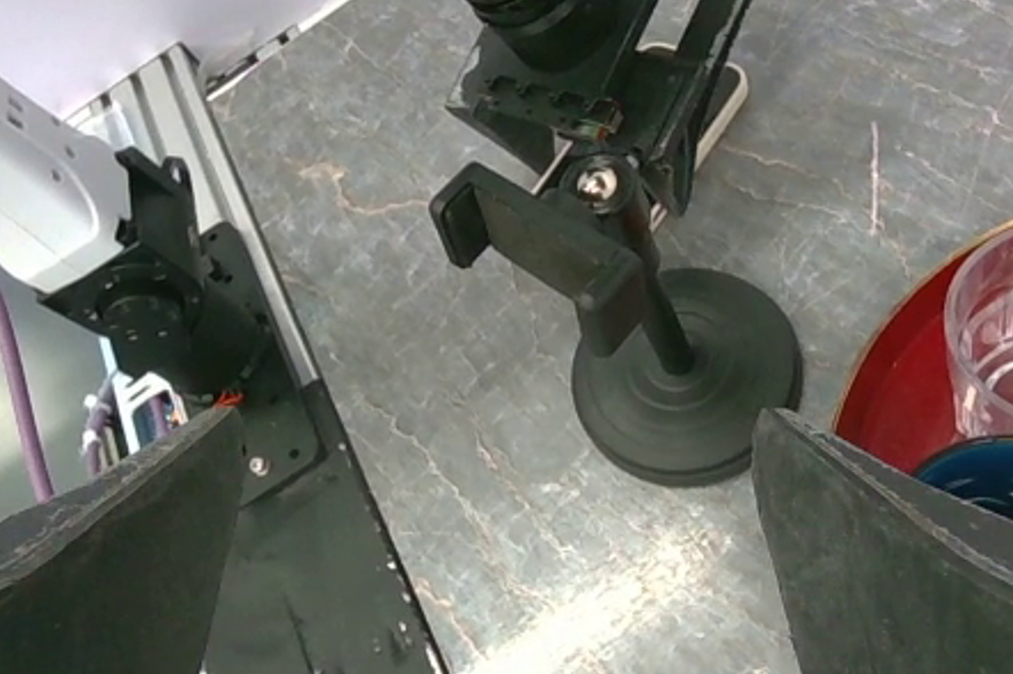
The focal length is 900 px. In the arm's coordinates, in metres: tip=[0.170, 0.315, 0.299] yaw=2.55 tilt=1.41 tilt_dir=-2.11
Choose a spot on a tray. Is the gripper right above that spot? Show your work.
Tray: at (892, 416)
Where the gripper would land: (726, 672)
Offset right in the picture ≈ 0.088 m
Offset up in the picture ≈ 0.102 m
Picture right, in the arm's axes = (cos(yaw), sin(yaw)) = (cos(2.55), sin(2.55)) = (-0.830, 0.558)
Picture up, in the arm's axes = (-sin(yaw), cos(yaw)) = (-0.558, -0.830)
Move = offset right * picture right + offset up * picture up = 0.088 * (-0.830, 0.558) + 0.102 * (-0.558, -0.830) = (-0.130, -0.036) m
New position = tip + move = (0.170, 0.315) + (-0.130, -0.036) = (0.040, 0.279) m
Length of the move = sqrt((-0.130)^2 + (-0.036)^2) = 0.135 m
Lined up (within 0.02 m)? 0.135 >= 0.02, so no
